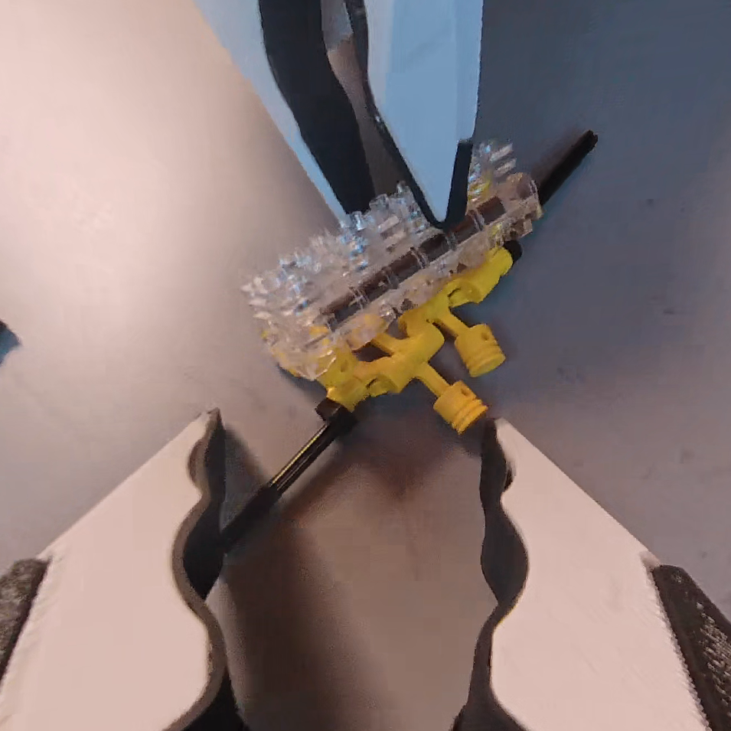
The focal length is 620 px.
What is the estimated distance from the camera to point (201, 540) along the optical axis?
3.79 inches

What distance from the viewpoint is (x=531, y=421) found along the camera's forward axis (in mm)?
157

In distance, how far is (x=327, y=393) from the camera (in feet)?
0.519

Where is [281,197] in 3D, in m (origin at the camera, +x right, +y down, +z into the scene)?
(-0.023, -0.042, 0.180)

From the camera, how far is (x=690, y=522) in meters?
0.147

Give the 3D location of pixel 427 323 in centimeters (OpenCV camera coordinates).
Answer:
(1.4, -0.7, 14.8)

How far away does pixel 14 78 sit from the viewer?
0.192 meters

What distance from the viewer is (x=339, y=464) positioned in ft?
0.494

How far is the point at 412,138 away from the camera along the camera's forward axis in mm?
125

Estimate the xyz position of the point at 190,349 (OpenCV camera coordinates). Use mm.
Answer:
(-45, -2, 162)

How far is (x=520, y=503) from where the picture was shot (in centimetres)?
10.3

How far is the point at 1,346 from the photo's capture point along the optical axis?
0.525ft
